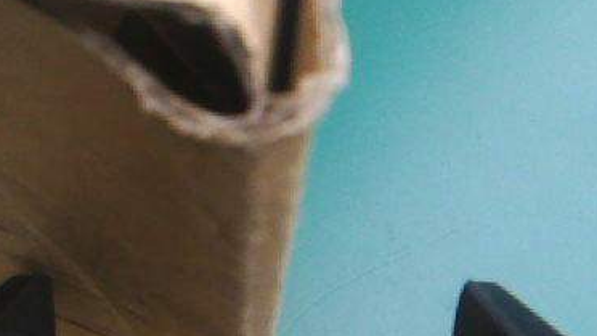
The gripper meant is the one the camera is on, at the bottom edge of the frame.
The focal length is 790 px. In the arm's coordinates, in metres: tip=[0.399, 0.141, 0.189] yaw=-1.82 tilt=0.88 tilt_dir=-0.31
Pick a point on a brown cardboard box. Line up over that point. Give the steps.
Brown cardboard box: at (39, 29)
Spot straight below the gripper: (254, 333)
Offset right in the picture: about -0.027 m
Offset up in the picture: about 0.012 m
Picture right, in the arm's axes = (cos(yaw), sin(yaw)) = (cos(-1.82), sin(-1.82)) = (-0.247, -0.969)
Picture up, in the arm's axes = (-sin(yaw), cos(yaw)) = (0.969, -0.247)
Move = offset right * picture right + offset up * picture up = -0.027 * (-0.247, -0.969) + 0.012 * (0.969, -0.247) = (0.018, 0.023) m
New position = tip + move = (0.399, 0.141) + (0.018, 0.023) = (0.417, 0.164) m
Length of the move = sqrt(0.018^2 + 0.023^2) = 0.029 m
Lined up before the move (within 0.02 m)? 0.029 >= 0.02, so no
